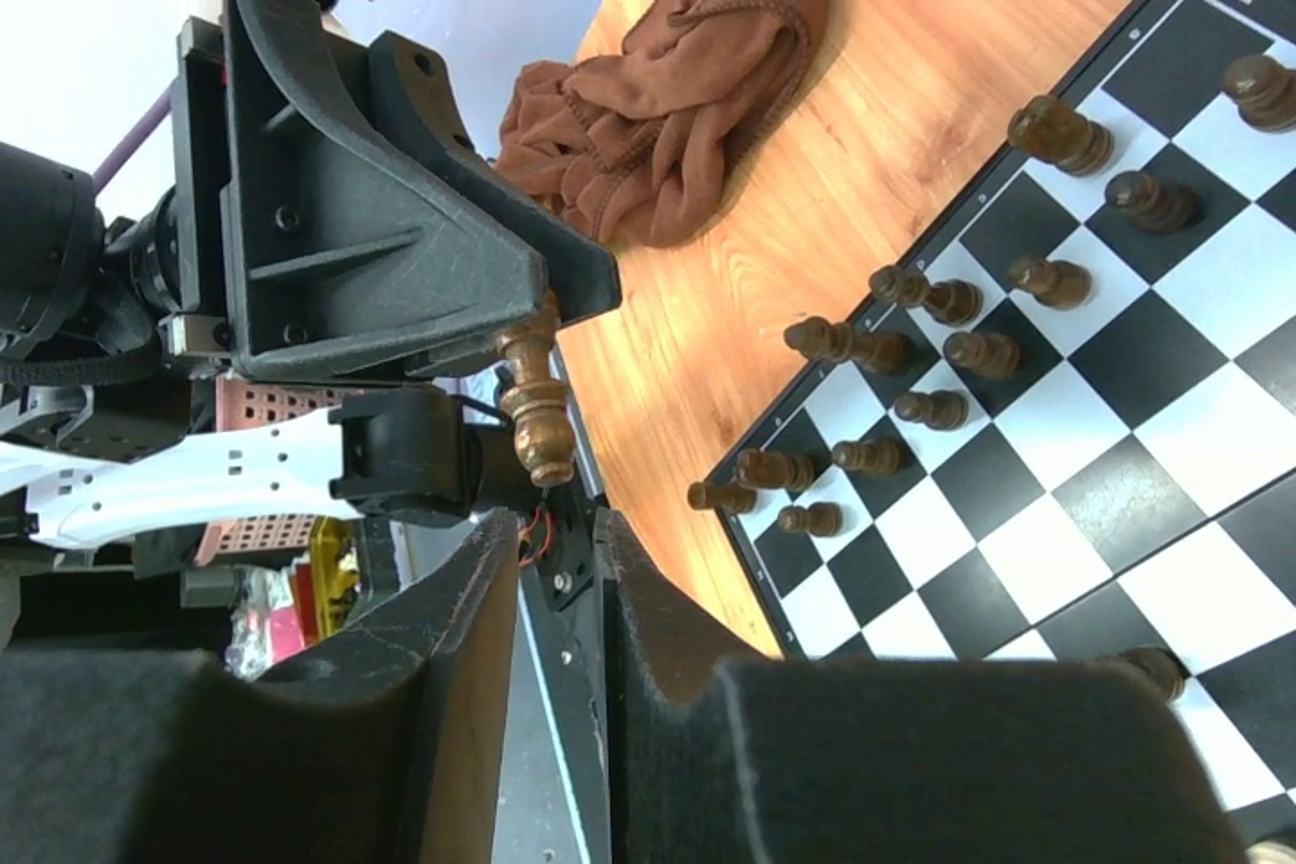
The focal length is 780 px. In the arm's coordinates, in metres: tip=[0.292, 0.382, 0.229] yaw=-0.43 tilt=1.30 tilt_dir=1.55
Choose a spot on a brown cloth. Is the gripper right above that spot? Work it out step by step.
Brown cloth: pixel (629, 134)
Going straight down, the gripper lands at: (1046, 559)
Gap right in the image ~ -0.195 m
Gap up in the image ~ 0.256 m
Image right, in the arm's axes = (cos(yaw), sin(yaw)) = (cos(-0.43), sin(-0.43)) = (0.909, -0.417)
Image up, in the arm's axes = (-sin(yaw), cos(yaw)) = (0.417, 0.909)
Move = gap right * image right + gap up * image up = -0.195 * (0.909, -0.417) + 0.256 * (0.417, 0.909) = (-0.071, 0.314) m
Target = tip + move = (0.292, 0.382) + (-0.071, 0.314) = (0.221, 0.696) m
Length of the move = sqrt((-0.071)**2 + 0.314**2) = 0.322 m
Lined up (within 0.02 m)? 0.322 >= 0.02, so no
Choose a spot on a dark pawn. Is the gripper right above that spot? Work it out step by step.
Dark pawn: pixel (1158, 202)
Going straight down, the gripper lands at: (1046, 559)
Gap right in the image ~ 0.054 m
Gap up in the image ~ 0.098 m
Image right, in the arm's axes = (cos(yaw), sin(yaw)) = (cos(-0.43), sin(-0.43)) = (0.909, -0.417)
Image up, in the arm's axes = (-sin(yaw), cos(yaw)) = (0.417, 0.909)
Move = gap right * image right + gap up * image up = 0.054 * (0.909, -0.417) + 0.098 * (0.417, 0.909) = (0.090, 0.067) m
Target = tip + move = (0.292, 0.382) + (0.090, 0.067) = (0.382, 0.449) m
Length of the move = sqrt(0.090**2 + 0.067**2) = 0.112 m
Lined up (within 0.02 m)? 0.112 >= 0.02, so no
